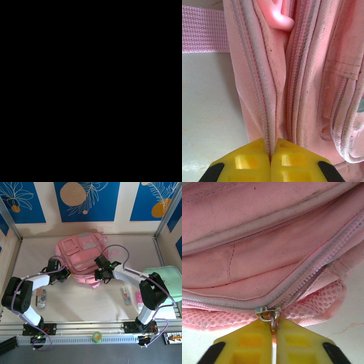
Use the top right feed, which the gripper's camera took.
how far till the fingertips are even with the pink strap seen at (184, 32)

1.7 cm.

Compared with the jaws, is the pink strap seen at (184, 32) on the left or the right?

Left.

